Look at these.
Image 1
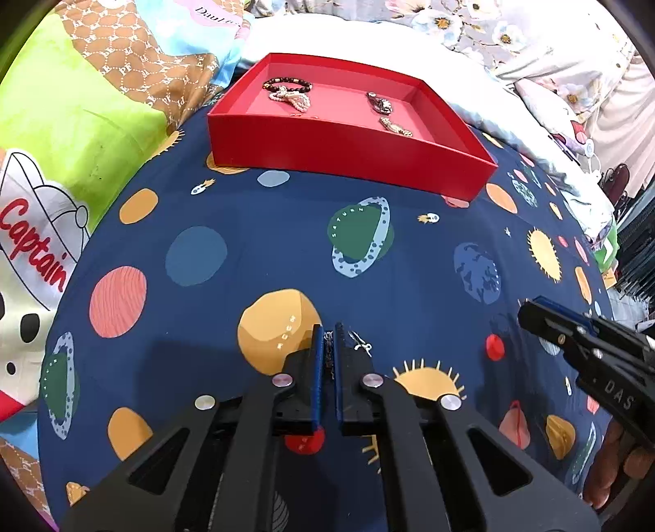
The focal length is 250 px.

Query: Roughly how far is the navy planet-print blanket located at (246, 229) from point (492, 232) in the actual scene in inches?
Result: 8.5
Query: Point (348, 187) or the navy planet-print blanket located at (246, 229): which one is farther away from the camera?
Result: point (348, 187)
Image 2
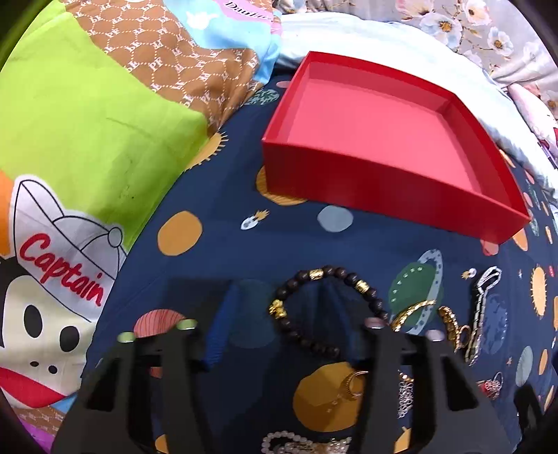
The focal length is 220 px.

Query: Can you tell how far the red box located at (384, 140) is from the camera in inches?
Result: 7.6
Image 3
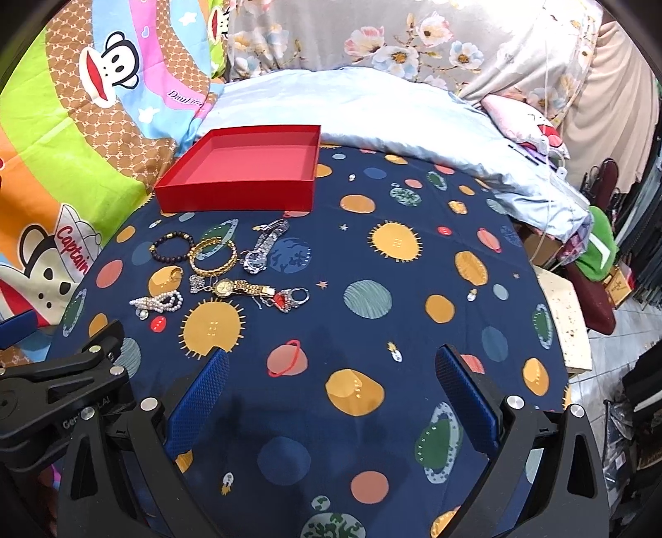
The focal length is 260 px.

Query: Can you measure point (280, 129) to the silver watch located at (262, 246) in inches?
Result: 12.4
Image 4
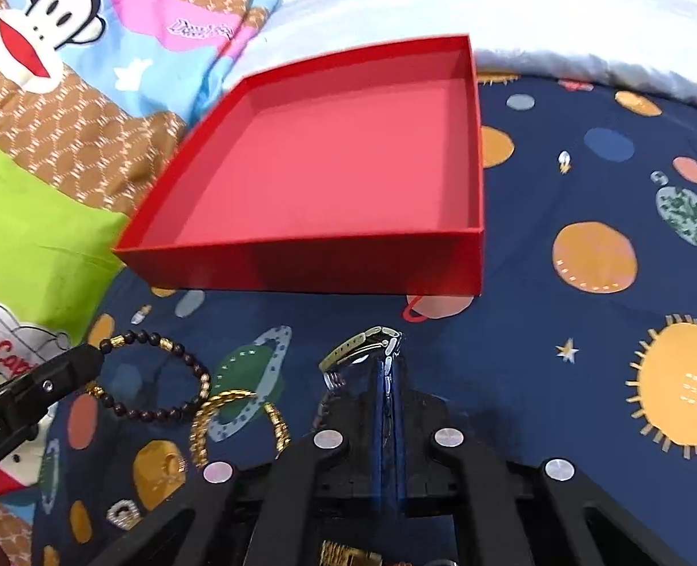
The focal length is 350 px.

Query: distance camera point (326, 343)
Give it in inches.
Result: 7.1
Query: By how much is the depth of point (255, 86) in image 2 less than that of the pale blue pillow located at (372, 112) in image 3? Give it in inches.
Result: 13.5
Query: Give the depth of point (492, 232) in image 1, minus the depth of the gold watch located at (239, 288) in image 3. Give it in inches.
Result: -2.0
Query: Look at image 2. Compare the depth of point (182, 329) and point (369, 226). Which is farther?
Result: point (369, 226)
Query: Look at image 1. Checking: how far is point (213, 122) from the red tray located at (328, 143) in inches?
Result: 3.4
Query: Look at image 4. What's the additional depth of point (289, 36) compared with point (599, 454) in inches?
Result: 11.2
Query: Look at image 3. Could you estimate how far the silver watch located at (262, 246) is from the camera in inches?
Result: 11.6
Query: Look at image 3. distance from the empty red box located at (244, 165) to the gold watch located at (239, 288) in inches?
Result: 11.2
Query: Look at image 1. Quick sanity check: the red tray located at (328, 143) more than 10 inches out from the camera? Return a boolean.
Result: false
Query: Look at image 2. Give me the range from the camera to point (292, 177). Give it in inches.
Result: 5.4
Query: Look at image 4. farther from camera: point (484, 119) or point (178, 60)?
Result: point (178, 60)
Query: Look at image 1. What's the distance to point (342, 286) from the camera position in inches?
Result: 5.9
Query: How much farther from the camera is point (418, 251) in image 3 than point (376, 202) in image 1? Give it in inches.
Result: 5.0
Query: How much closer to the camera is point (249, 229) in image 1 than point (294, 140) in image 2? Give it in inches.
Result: 1.2
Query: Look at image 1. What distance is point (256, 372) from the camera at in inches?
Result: 4.6
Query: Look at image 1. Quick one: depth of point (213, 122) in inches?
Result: 5.8
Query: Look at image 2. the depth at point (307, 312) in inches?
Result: 4.6
